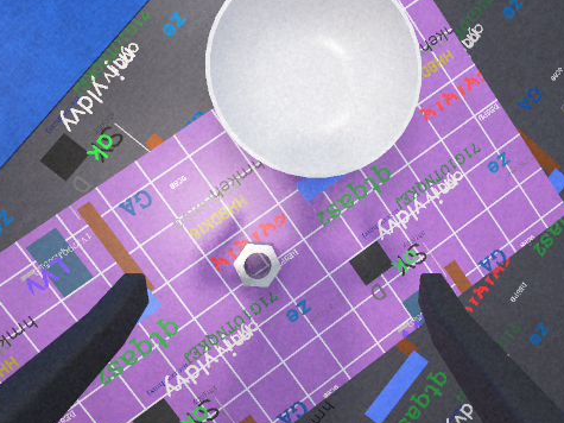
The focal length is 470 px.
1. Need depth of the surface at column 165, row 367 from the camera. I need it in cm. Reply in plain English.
The z-distance from the camera to the surface at column 165, row 367 is 38.3 cm.
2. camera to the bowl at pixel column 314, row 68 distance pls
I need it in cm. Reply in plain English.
From the viewpoint of this photo, the bowl at pixel column 314, row 68 is 37.7 cm away.
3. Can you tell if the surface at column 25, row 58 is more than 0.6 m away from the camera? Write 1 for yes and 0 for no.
1
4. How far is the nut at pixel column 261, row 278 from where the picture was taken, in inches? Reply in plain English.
Measured from the camera, the nut at pixel column 261, row 278 is 14.5 in away.
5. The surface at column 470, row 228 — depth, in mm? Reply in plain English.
Relative to the camera, the surface at column 470, row 228 sits at a depth of 394 mm.
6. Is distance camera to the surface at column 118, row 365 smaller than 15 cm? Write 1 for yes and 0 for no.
0
